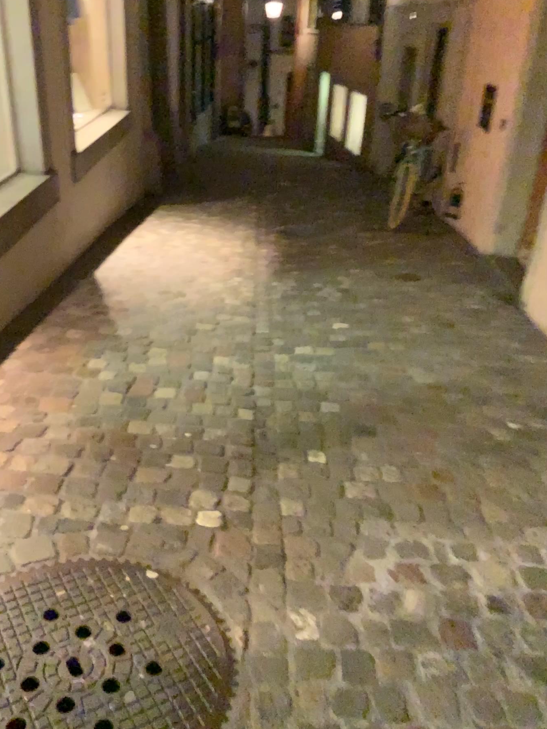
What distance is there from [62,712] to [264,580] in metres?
0.60

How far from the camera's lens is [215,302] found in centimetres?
396

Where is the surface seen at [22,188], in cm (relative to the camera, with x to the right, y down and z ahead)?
(-133, -93, 344)

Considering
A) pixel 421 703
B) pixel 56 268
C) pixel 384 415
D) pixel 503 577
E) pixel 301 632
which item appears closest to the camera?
pixel 421 703

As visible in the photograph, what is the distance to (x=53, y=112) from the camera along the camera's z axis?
363 cm

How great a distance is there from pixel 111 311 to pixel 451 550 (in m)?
2.31

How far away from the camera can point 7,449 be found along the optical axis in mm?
2198

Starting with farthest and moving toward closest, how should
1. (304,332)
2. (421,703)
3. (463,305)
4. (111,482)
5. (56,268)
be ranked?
(463,305), (56,268), (304,332), (111,482), (421,703)

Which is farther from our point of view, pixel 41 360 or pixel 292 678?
pixel 41 360

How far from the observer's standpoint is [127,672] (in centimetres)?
147

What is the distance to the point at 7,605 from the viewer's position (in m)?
1.61

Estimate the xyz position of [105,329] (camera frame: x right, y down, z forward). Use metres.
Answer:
(-0.85, -0.18, 3.30)

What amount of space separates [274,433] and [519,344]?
5.66ft

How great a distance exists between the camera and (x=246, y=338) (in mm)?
3433

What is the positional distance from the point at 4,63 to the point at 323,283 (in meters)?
2.33

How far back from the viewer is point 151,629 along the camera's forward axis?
1.59 m

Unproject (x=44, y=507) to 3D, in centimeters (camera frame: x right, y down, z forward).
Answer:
(-69, 43, 196)

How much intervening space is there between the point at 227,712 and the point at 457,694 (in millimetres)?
518

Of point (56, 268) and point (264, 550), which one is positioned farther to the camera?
point (56, 268)

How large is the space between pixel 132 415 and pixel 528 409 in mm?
1665

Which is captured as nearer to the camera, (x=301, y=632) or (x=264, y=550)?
(x=301, y=632)

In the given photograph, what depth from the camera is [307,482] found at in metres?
2.24

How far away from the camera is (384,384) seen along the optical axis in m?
2.99
